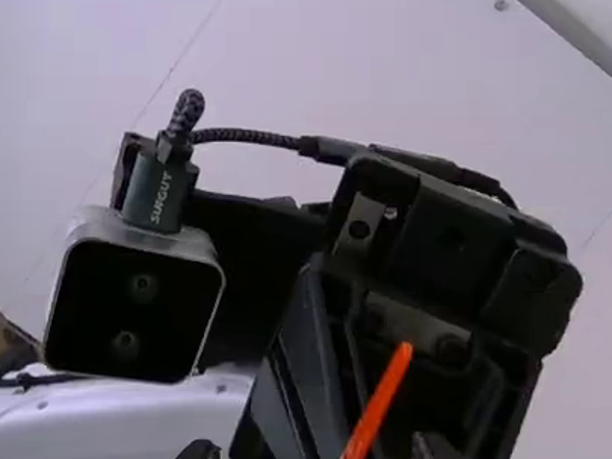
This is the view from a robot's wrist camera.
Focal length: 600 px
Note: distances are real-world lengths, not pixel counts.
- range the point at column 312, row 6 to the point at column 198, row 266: 70.9 cm
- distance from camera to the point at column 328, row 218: 16.9 cm
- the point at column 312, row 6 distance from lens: 79.5 cm
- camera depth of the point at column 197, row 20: 79.6 cm
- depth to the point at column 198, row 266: 15.6 cm
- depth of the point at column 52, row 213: 81.7 cm
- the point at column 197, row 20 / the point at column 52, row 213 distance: 32.8 cm
